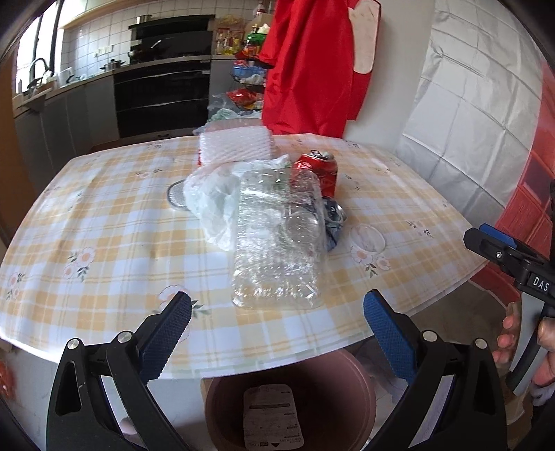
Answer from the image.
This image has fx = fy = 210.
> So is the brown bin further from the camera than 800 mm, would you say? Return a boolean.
False
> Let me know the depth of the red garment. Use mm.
474 mm.
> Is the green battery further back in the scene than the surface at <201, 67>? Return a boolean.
I can't find the green battery in this picture.
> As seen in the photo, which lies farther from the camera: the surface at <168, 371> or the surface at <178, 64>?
The surface at <178, 64>.
